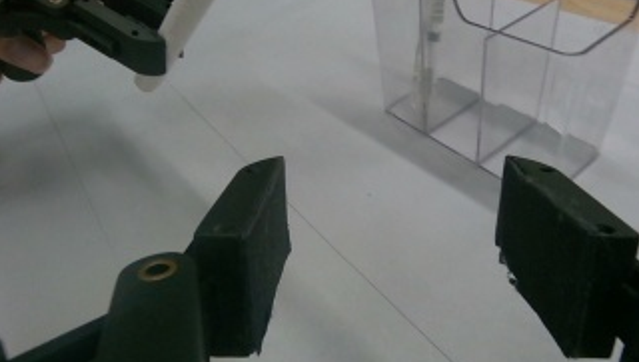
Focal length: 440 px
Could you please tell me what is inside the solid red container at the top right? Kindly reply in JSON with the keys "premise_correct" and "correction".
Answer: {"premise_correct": false, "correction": "The container at the top right is clear and see-through, not solid red; a thin, pen-like item is visible in its left part."}
Along the viewing direction, how far away is the box @ (520, 47), in centimeters? No need to be exact. Return JSON.
Answer: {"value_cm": 17}
what depth is the surface at (392, 51) at
Give it in centimeters. No need to be exact. Return JSON.
Answer: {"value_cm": 25}
Which is the more faraway one, the surface at (494, 187) or the surface at (178, 171)? Return JSON.
Answer: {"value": "surface at (178, 171)"}
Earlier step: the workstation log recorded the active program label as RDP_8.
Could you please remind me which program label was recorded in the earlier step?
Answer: The recorded program label was RDP_8.
How far away from the viewer does the surface at (524, 71) sit, in centimeters? No need to be exact. Return JSON.
Answer: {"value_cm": 18}
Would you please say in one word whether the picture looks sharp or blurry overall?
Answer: Blurry
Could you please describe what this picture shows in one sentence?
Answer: Two dark gripper jaws are open above a pale surface, with a clear divided container at the upper right and a hand beside another dark device near a white, stick-like object at the upper left.
